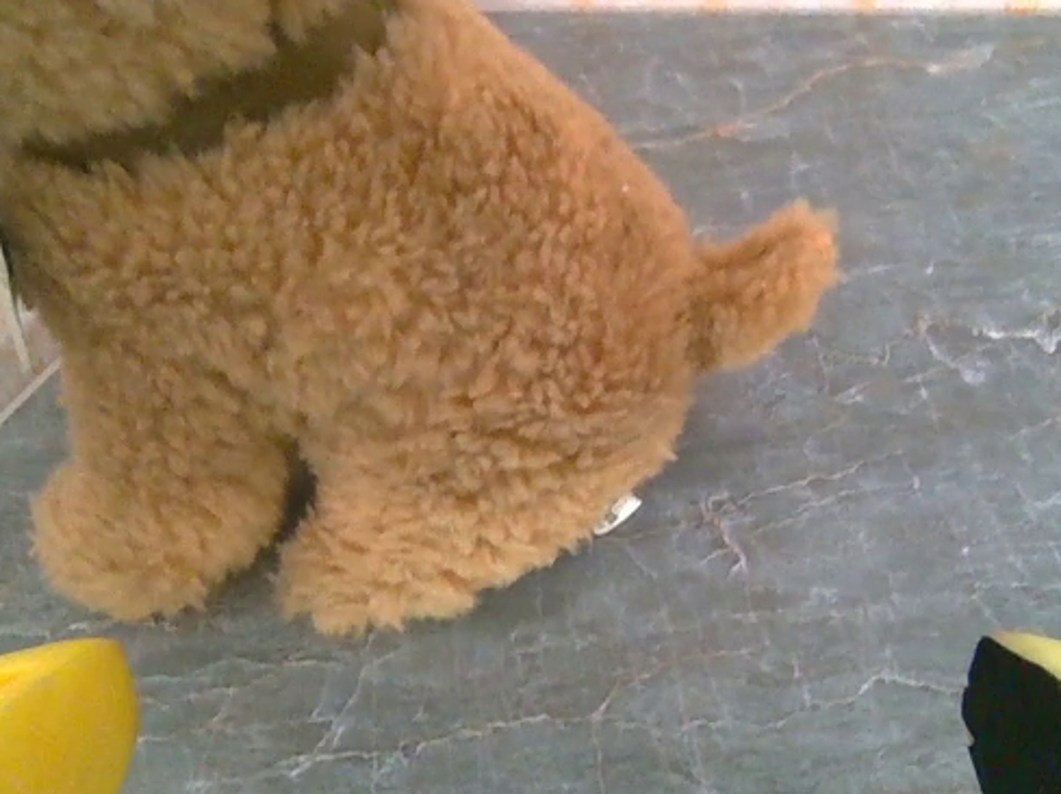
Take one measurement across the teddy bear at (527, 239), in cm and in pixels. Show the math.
Actual size ≈ 16.2 cm
Edge pixels: (5, 239), (836, 239)
Apparent size = 836 − 5 = 831 px
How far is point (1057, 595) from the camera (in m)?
0.180
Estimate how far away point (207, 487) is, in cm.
18.0
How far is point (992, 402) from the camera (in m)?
0.220
